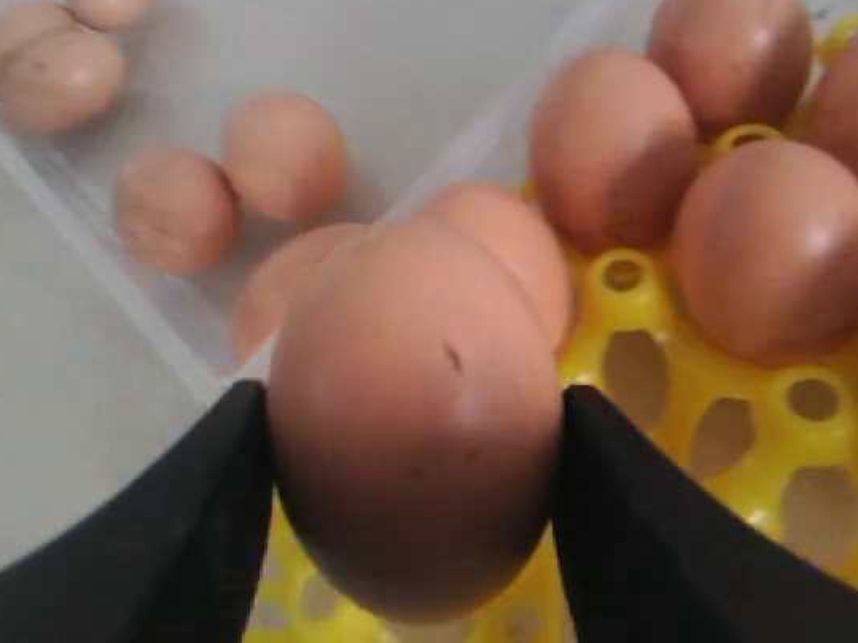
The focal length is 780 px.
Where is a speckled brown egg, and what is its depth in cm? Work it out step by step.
Position in the image: (177, 207)
Opposite edges: (177, 147), (177, 274)
Apparent span = 274 - 147 = 127 px
True span ≈ 4.7 cm
Distance from the camera = focal length · true span / apparent span = 780 · 4.7 / 127 = 28.9 cm
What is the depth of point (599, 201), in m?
0.194
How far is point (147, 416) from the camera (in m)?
0.272
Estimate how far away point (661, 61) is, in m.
0.211
